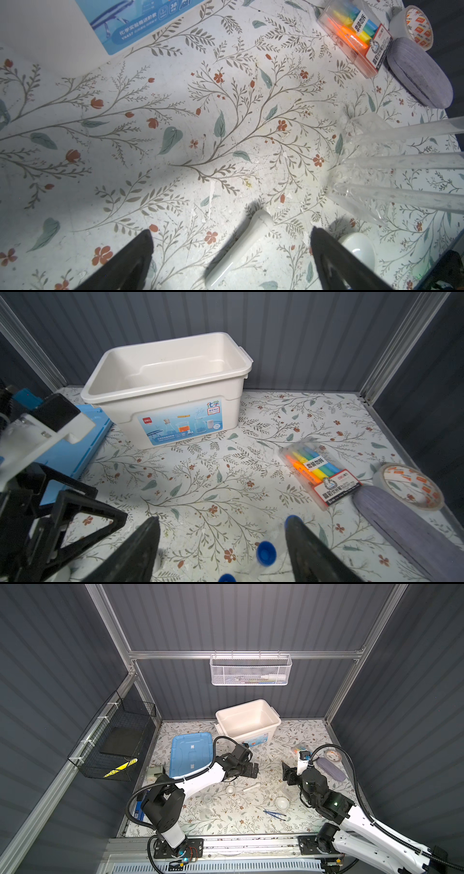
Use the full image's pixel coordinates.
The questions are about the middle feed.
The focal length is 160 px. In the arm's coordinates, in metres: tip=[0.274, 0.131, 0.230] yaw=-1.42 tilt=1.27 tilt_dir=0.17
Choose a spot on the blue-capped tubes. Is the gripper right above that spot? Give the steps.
Blue-capped tubes: at (265, 553)
Going straight down, the gripper lands at: (230, 579)
Gap right in the picture ≈ 0.033 m
Gap up in the picture ≈ -0.003 m
Picture right, in the arm's axes = (cos(yaw), sin(yaw)) = (cos(-1.42), sin(-1.42)) = (0.150, -0.989)
Picture up, in the arm's axes = (-sin(yaw), cos(yaw)) = (0.989, 0.150)
Move = gap right × picture right + gap up × picture up = 0.033 × (0.150, -0.989) + (-0.003) × (0.989, 0.150) = (0.002, -0.033) m
Goal = tip + move = (0.274, 0.131) + (0.002, -0.033) = (0.276, 0.098) m
Length of the move = √(0.002² + (-0.033)²) = 0.033 m
Lined up (within 0.02 m)? 0.033 ≥ 0.02, so no
